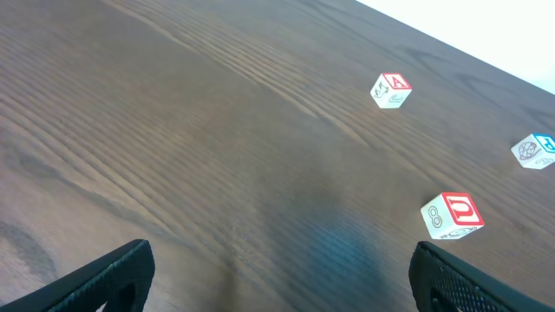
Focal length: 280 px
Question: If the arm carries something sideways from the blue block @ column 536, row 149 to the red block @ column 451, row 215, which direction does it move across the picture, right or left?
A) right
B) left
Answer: B

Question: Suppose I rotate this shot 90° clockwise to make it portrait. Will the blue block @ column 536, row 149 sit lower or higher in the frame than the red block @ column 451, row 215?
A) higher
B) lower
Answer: B

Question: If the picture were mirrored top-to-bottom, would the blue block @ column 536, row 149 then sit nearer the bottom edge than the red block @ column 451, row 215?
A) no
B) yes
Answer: B

